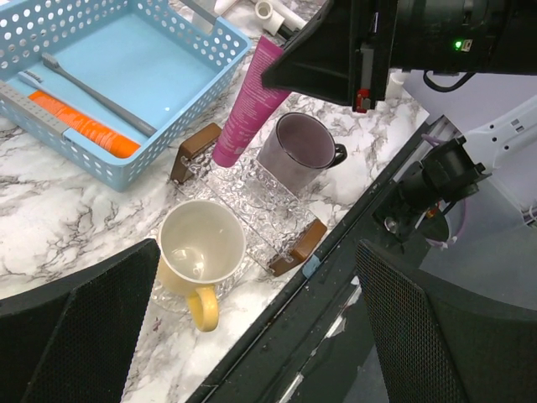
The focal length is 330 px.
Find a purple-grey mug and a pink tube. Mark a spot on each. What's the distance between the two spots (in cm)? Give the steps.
Purple-grey mug: at (299, 149), depth ≈ 48.7 cm
Pink tube: at (256, 102), depth ≈ 29.1 cm
Gap in the image plane ≈ 5.5 cm
Depth gap = 48.7 - 29.1 = 19.6 cm
Total distance = sqrt(gap in the image plane^2 + depth gap^2) = sqrt(5.5^2 + 19.6^2) = 20.4 cm
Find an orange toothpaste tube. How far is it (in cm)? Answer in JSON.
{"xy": [122, 147], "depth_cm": 38.8}
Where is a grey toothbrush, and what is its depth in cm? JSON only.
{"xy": [51, 63], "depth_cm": 41.3}
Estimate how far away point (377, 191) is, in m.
0.584
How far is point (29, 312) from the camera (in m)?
0.072
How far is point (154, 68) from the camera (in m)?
0.492
